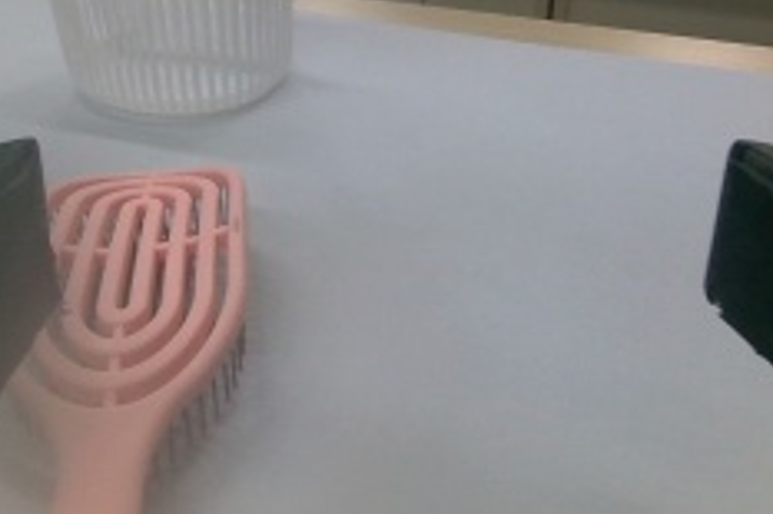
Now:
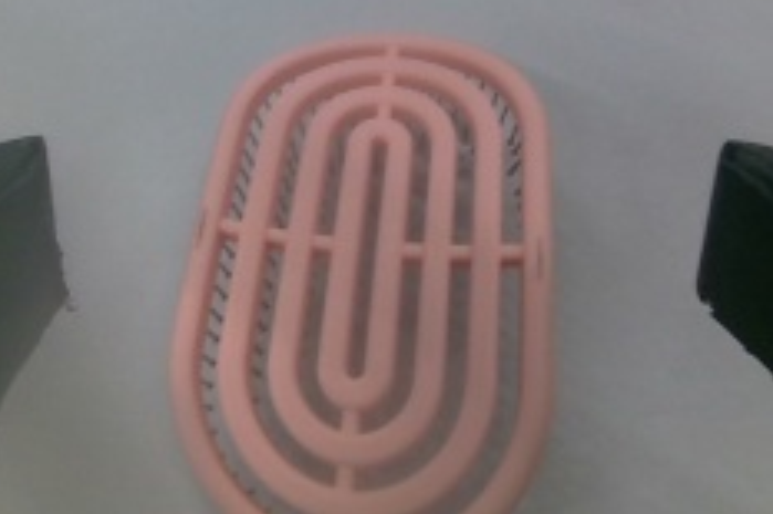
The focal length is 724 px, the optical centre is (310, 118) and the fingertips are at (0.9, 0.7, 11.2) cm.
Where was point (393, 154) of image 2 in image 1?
[150, 210]
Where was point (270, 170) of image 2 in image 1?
[65, 229]
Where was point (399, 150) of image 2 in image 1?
[155, 208]
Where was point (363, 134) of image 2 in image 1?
[131, 205]
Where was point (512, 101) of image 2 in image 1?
[225, 179]
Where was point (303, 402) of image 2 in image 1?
[88, 329]
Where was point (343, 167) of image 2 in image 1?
[117, 220]
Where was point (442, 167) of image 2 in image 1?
[182, 211]
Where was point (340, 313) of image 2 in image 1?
[112, 280]
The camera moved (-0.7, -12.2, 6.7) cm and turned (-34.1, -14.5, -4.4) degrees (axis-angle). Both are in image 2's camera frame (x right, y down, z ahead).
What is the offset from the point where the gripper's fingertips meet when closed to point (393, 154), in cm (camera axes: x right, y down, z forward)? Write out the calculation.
Match in image 1: (150, 210)
Lens distortion: small
Without the rotation = (150, 210) rotated by (34.1, 14.5, 4.4) degrees = (345, -254)
Parallax in y = -254 - 154 = -408 px
Pixels from centre = -254 - 118 = -372 px
Depth = (focal length * move down - pixels from centre * move ahead) / parallax = (724 * (-12.2) - (-372) * 6.7) / (-408) = (-8832.8 - (-2492.4)) / (-408) = -6340.4 / (-408) = 15.5 cm
Right of the camera = (x - centre x) * depth / focal length = (393 - 310) * 15.5 / 724 = 1.8 cm
Down from the camera = (y - centre y) * depth / focal length = (154 - 118) * 15.5 / 724 = 0.8 cm
Offset = (right, down, depth) - fingertips = (1.8, 0.8, 15.5) - (0.9, 0.7, 11.2) = (0.9, 0.1, 4.3) cm
Would closing now pinch that exact spot? no
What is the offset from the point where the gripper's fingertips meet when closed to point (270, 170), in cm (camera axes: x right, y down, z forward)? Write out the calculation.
Match in image 1: (65, 229)
Lens distortion: small
Without the rotation = (65, 229) rotated by (34.1, 14.5, 4.4) degrees = (258, -235)
Parallax in y = -235 - 170 = -405 px
Pixels from centre = -235 - 118 = -353 px
Depth = (focal length * move down - pixels from centre * move ahead) / parallax = (724 * (-12.2) - (-353) * 6.7) / (-405) = (-8832.8 - (-2365.1)) / (-405) = -6467.7 / (-405) = 16.0 cm
Right of the camera = (x - centre x) * depth / focal length = (270 - 310) * 16.0 / 724 = -0.9 cm
Down from the camera = (y - centre y) * depth / focal length = (170 - 118) * 16.0 / 724 = 1.1 cm
Offset = (right, down, depth) - fingertips = (-0.9, 1.1, 16.0) - (0.9, 0.7, 11.2) = (-1.8, 0.4, 4.8) cm
Would closing now pinch that exact spot? no
